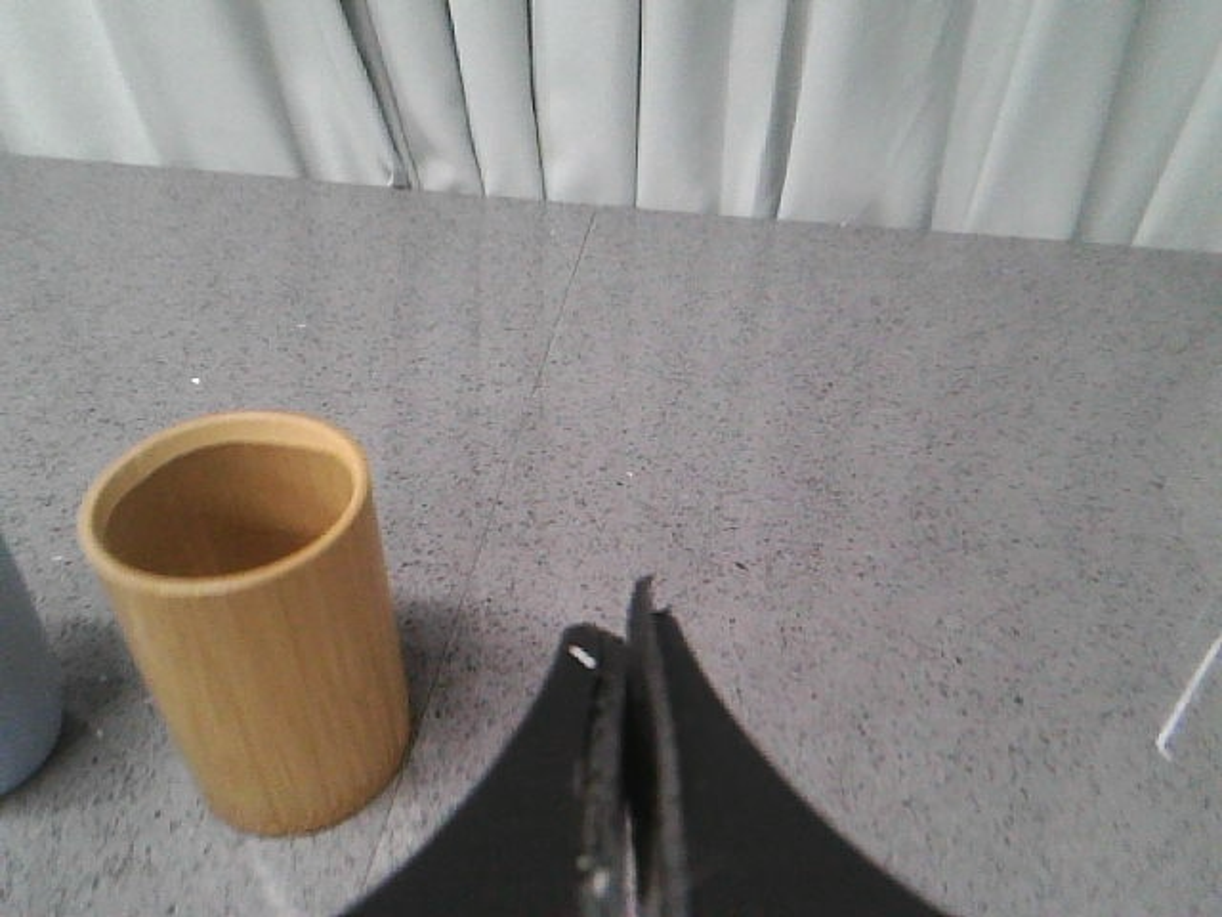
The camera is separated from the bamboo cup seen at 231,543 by 0.333 meters.
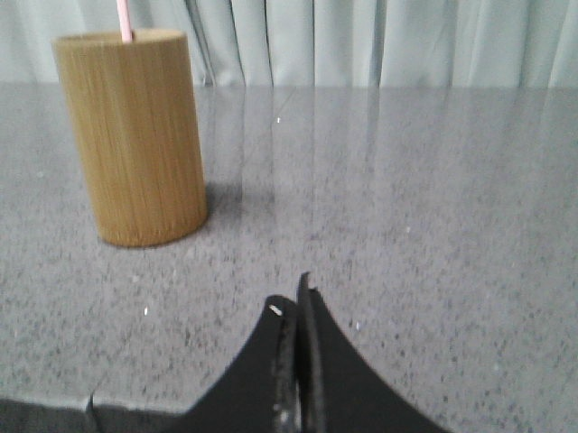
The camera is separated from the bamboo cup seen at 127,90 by 0.260 meters.
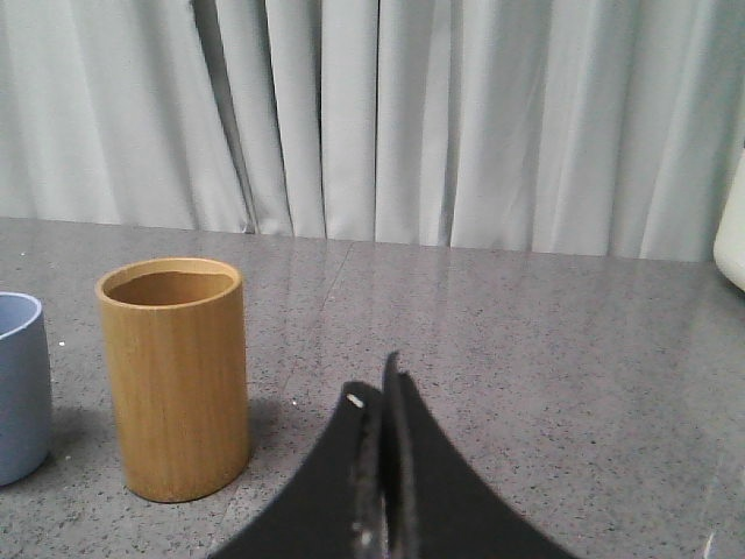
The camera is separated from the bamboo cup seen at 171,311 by 0.307 meters.
